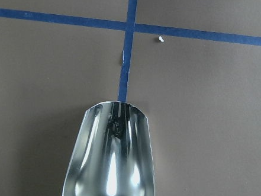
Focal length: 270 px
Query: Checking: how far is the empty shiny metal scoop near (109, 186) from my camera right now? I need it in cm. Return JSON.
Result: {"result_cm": 30.9}
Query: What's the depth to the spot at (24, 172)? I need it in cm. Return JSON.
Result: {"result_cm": 33.3}
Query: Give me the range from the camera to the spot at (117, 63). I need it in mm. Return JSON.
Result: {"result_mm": 325}
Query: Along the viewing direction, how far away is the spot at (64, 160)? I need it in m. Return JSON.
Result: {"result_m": 0.331}
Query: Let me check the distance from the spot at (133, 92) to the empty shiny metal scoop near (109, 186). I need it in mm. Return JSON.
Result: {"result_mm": 110}
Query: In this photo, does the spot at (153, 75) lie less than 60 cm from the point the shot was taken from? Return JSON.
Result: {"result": true}
